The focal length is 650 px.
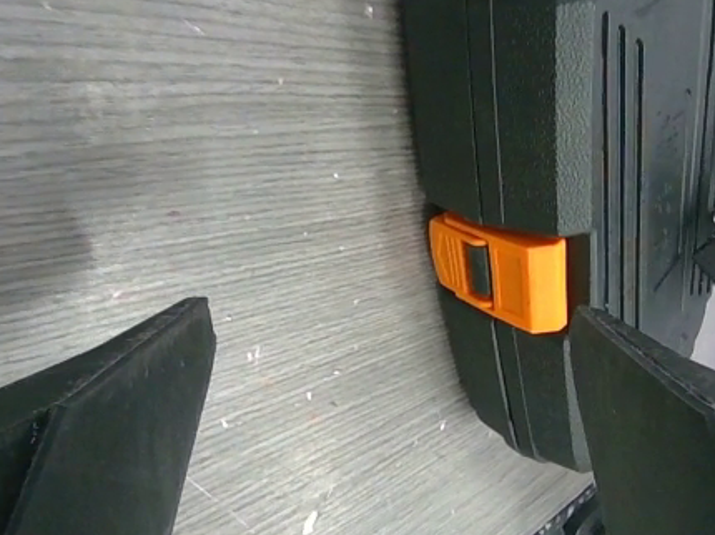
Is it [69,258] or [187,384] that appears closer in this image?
[187,384]

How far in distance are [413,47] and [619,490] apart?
14.5 cm

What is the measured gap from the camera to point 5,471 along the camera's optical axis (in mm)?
74

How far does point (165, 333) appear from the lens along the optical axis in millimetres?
123

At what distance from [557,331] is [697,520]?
5.66 inches

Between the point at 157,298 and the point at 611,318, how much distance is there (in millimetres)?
116

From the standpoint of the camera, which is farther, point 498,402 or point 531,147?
point 498,402

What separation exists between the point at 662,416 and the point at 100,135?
13.2 cm

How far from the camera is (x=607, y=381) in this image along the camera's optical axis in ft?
0.393

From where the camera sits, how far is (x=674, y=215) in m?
0.256

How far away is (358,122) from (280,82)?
0.034 metres

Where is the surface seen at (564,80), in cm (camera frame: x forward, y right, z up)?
(17.5, 5.7, 5.2)

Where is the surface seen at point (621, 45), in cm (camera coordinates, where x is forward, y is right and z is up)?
(18.6, 7.9, 6.6)

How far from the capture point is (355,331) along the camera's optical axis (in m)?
0.240

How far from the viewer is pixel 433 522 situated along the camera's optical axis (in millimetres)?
325

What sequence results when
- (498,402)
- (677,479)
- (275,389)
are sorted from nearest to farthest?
(677,479), (275,389), (498,402)

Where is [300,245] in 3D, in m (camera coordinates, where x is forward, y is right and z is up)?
(0.209, -0.018, 0.007)

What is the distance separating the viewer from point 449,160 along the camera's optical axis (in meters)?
0.216

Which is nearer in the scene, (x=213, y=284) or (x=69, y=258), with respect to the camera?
(x=69, y=258)

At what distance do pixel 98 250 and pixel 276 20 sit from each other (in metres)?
0.077

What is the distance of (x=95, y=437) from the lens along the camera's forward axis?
0.095 meters

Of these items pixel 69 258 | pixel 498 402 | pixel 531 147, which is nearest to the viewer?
pixel 69 258

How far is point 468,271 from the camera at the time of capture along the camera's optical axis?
0.772 ft
